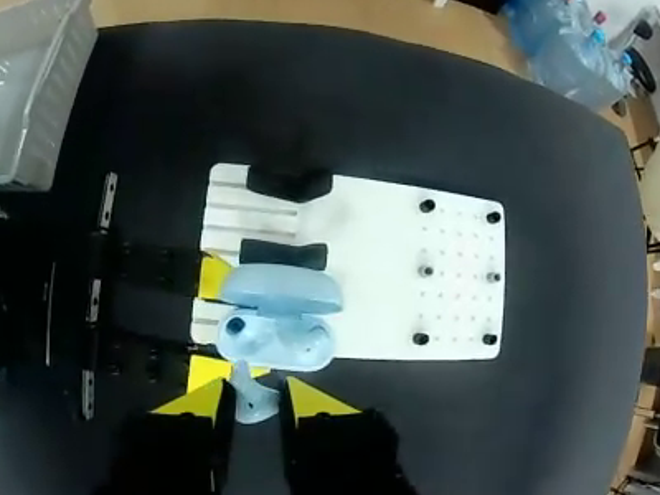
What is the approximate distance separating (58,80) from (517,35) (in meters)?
1.920

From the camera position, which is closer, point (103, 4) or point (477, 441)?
point (477, 441)

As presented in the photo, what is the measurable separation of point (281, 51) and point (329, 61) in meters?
0.052

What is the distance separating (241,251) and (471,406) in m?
0.271

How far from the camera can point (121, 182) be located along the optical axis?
0.276 m

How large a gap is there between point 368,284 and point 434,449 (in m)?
0.185

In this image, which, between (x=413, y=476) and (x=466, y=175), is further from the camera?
(x=466, y=175)

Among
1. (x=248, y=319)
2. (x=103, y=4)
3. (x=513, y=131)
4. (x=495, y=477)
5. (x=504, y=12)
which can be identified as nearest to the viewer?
(x=248, y=319)

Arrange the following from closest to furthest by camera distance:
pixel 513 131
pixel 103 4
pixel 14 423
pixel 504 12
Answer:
pixel 14 423 → pixel 513 131 → pixel 103 4 → pixel 504 12

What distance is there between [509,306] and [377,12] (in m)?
1.429

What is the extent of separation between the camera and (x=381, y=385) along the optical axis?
29.6 centimetres

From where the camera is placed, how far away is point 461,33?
1.339 meters

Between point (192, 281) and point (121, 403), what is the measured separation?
20.4 cm

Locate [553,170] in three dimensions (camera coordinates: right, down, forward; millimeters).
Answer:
(292, -97, 375)

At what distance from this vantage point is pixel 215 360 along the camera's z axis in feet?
0.456

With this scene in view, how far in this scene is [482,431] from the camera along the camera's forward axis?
1.014 feet

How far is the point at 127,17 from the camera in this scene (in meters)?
1.059

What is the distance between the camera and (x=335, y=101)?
0.328 metres

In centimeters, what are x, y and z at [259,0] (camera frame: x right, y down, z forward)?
(-24.4, -103.9, 117.6)

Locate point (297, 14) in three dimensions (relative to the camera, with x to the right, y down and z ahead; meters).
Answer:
(-0.089, -0.956, 1.195)

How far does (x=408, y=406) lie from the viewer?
0.977 ft

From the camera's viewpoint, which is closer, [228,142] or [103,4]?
[228,142]

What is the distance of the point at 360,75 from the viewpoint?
0.339 metres
